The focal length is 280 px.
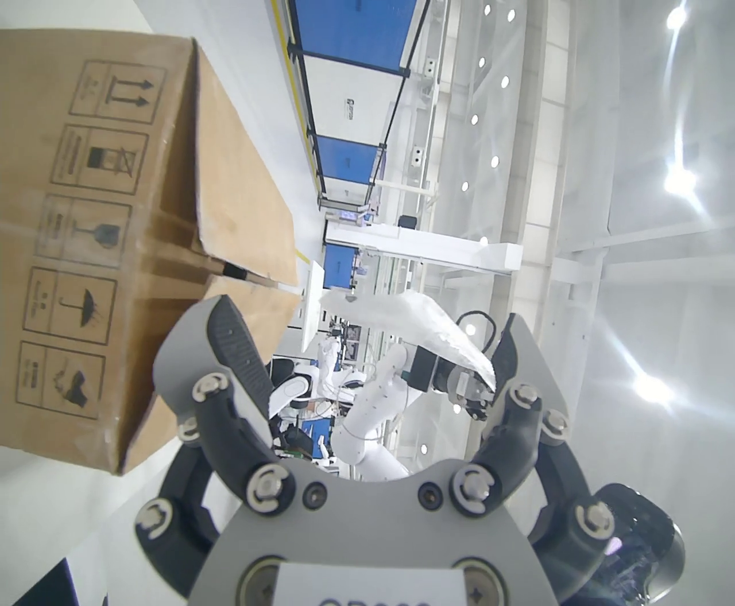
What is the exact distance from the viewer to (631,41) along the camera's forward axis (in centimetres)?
355.7

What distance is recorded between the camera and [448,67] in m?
6.386

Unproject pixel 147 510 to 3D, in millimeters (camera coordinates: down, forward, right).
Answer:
(51, 62, -56)

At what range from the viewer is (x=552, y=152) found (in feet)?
16.230

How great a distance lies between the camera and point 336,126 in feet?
11.590

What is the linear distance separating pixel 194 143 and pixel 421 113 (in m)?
7.608

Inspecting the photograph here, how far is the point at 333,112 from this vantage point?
10.683 ft

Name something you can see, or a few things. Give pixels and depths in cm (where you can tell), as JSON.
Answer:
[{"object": "box", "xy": [144, 189], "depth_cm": 13.2}, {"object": "strip", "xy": [413, 328]}]

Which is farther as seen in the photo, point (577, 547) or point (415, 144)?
point (415, 144)

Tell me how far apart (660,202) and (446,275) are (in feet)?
14.145

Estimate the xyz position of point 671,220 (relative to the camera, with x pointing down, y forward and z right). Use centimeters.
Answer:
(-107.5, 325.5, 385.5)

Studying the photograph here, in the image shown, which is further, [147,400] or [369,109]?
[369,109]

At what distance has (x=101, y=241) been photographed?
0.127 metres

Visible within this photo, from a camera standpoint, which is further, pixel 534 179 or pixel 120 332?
pixel 534 179

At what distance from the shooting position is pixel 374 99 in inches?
117.42

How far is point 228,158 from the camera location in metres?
0.182

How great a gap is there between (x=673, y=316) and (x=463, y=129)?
5.874 metres

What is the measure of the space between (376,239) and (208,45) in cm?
525.9
